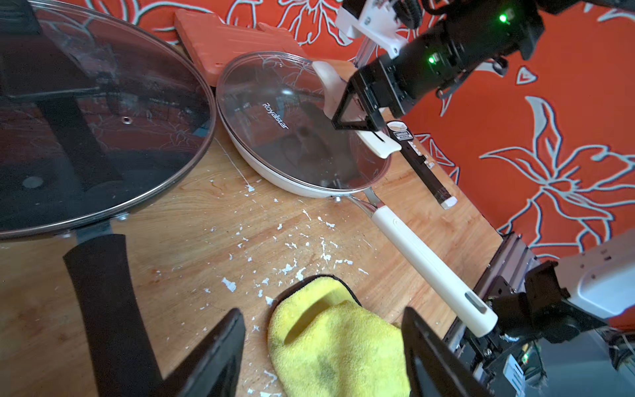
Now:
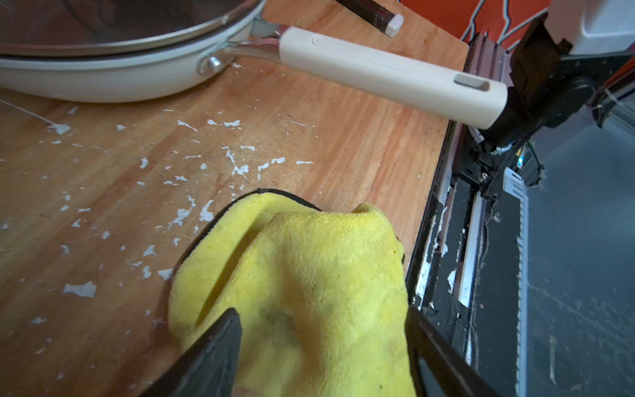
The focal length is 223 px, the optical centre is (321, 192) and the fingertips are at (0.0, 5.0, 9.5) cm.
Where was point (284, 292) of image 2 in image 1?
[336, 352]
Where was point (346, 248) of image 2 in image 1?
[384, 346]
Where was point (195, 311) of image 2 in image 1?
[284, 334]
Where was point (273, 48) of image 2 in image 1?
[370, 209]
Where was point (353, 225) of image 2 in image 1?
[393, 334]
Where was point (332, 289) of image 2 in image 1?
[369, 367]
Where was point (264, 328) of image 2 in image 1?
[317, 369]
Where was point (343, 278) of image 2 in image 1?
[377, 363]
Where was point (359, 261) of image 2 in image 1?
[388, 359]
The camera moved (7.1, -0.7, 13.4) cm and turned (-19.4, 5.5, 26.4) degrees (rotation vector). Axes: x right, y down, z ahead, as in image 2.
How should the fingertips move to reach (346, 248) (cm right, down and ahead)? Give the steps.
Match in image 1: (384, 346)
Lens distortion: small, but non-square pixels can throw off triangulation
Estimated depth ≈ 15.0 cm
Right of the camera ≈ 1.7 cm
Down from the camera ≈ 3.6 cm
Offset = (right, down, depth) - fingertips = (1.7, 3.6, 15.0) - (0.0, 5.0, 9.5) = (1.7, -1.4, 5.5) cm
Is that point where the fingertips would close? no
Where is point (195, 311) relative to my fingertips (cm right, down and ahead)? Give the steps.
Match in image 1: (284, 334)
Lens distortion: small
Without the rotation = (284, 334) rotated by (19.4, -5.5, -26.4) degrees = (312, 252)
Disparity in x = 312 - 195 = 117 px
Pixels from centre = 312 - 321 = -9 px
Depth = (focal length × move right - pixels from centre × move ahead) / disparity = (223 × 7.1 - (-9) × 13.4) / 117 = (1583.3 - (-120.6)) / 117 = 1703.9 / 117 = 14.6 cm
Right of the camera ≈ -8.3 cm
Down from the camera ≈ 7.4 cm
Offset = (right, down, depth) - fingertips = (-8.3, 7.4, 14.6) - (0.0, 5.0, 9.5) = (-8.3, 2.4, 5.1) cm
Is that point where the fingertips would close? no
